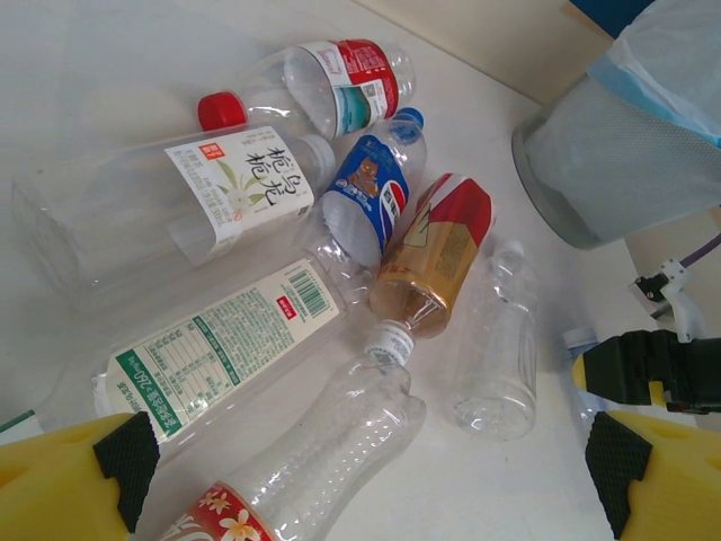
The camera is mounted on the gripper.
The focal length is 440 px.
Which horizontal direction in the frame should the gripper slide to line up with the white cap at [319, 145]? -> left
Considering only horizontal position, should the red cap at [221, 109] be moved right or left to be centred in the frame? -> right
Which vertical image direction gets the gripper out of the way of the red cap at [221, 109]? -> down
